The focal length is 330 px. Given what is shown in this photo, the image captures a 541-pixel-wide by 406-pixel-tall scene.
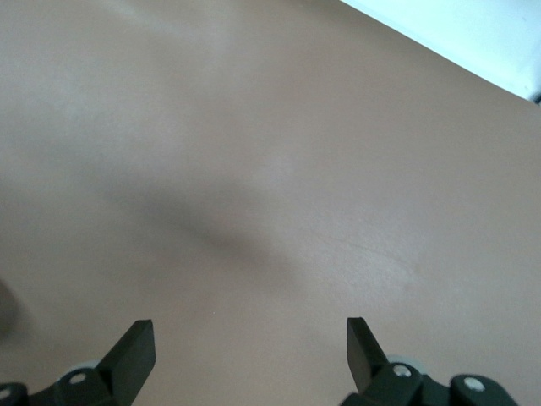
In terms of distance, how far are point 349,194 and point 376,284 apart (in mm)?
96

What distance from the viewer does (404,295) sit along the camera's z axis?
0.333 meters

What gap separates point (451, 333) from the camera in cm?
33.1

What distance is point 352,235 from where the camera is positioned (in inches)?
13.18

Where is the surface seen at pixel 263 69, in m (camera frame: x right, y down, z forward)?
(-0.010, -0.141, 0.343)

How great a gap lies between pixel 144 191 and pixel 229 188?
8.7 centimetres

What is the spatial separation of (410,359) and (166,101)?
1.194ft

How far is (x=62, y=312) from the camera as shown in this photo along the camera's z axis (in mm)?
326

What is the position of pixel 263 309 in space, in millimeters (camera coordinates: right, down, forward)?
(-9, 107, 330)

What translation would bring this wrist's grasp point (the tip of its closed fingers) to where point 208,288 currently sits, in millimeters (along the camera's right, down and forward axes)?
(-54, 25, 166)

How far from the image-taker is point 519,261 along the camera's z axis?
336mm

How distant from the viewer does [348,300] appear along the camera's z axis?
0.331 metres

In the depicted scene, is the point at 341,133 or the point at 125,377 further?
the point at 341,133

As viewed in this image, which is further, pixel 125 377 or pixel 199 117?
pixel 199 117

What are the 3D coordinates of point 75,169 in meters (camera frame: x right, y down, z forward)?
(-0.202, -0.036, 0.332)

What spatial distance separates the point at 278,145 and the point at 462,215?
20.5cm

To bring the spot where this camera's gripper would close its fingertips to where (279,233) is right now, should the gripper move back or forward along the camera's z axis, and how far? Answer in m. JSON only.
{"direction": "forward", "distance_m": 0.170}

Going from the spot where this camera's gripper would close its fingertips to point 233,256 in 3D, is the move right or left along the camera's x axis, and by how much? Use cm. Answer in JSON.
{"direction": "left", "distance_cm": 2.9}

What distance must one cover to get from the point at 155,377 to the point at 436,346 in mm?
285

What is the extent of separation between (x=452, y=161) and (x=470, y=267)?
11.2 centimetres

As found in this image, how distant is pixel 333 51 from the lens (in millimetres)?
345

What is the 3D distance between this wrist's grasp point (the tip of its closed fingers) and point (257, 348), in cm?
18.5

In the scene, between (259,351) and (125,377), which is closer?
(125,377)

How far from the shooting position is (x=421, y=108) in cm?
34.3

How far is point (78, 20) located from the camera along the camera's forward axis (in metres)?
0.338
